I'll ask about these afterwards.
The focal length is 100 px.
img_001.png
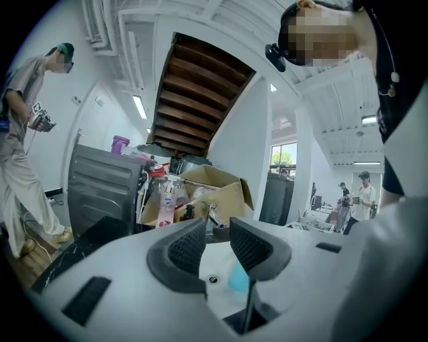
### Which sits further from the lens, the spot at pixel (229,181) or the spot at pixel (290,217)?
The more distant is the spot at pixel (290,217).

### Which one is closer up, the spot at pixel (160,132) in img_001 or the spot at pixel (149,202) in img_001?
The spot at pixel (149,202) in img_001 is closer.

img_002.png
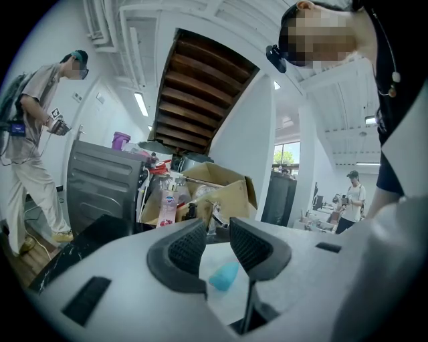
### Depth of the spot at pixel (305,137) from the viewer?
About 1.23 metres from the camera.

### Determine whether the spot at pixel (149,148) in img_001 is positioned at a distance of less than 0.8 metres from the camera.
No

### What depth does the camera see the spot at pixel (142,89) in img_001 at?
I'd estimate 1.57 metres.

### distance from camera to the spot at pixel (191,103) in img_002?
Roughly 1.47 metres.

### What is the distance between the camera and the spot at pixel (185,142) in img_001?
2.16 metres.

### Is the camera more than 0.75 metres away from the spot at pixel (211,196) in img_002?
No

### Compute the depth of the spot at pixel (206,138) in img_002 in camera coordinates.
2.22 metres.

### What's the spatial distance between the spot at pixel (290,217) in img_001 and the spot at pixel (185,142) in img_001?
Straight line: 2.41 metres.

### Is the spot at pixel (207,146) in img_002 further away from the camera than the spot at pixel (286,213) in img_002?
Yes

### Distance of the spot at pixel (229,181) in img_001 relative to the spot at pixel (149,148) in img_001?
1.07 metres or so.

